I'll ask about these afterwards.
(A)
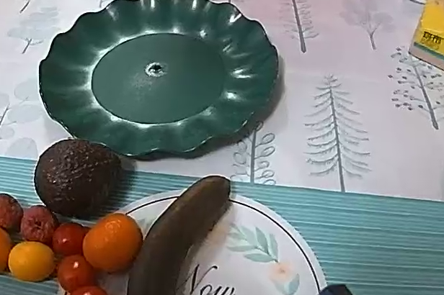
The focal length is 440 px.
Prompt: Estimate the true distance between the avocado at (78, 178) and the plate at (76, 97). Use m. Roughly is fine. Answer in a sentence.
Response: The Euclidean distance from the avocado at (78, 178) to the plate at (76, 97) measures 0.13 meters.

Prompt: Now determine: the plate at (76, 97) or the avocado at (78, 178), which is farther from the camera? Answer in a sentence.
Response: Out of the plate at (76, 97) and the avocado at (78, 178), the one further from the camera is the plate.

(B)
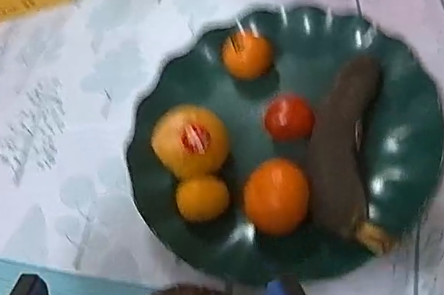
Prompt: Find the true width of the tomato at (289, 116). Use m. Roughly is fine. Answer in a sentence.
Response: In reality, the tomato at (289, 116) is 0.04 meters wide.

